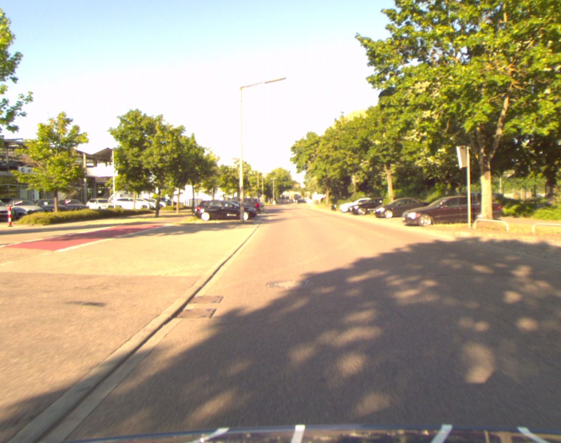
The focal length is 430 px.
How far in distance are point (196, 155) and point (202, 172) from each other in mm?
1653

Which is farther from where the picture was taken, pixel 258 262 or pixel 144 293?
pixel 258 262

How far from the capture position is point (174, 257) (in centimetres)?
1237

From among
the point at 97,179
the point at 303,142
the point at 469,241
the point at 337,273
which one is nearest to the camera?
the point at 337,273

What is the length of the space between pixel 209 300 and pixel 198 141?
35532mm

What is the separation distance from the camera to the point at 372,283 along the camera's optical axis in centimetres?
830

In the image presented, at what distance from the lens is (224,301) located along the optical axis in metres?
7.32

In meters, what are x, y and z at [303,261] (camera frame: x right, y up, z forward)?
(0.65, -1.05, 11.45)

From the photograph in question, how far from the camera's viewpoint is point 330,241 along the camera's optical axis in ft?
54.0

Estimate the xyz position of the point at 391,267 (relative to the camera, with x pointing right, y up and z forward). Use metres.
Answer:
(2.61, -1.08, 10.08)

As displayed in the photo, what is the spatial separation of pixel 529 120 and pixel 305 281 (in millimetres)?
14031

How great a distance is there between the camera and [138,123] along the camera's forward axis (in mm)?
32550

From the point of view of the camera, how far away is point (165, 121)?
32371 millimetres

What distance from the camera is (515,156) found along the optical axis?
27.8 m

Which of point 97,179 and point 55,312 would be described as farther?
point 97,179

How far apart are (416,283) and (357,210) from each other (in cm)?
3106

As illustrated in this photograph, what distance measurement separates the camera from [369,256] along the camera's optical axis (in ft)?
39.6

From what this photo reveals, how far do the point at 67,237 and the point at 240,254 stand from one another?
8464mm

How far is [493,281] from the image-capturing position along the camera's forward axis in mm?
8325

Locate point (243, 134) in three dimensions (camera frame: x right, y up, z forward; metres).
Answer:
(-2.15, 5.27, 26.15)

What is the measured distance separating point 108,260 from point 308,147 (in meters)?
60.6

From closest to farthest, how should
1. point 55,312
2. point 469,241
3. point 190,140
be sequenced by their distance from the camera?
point 55,312, point 469,241, point 190,140
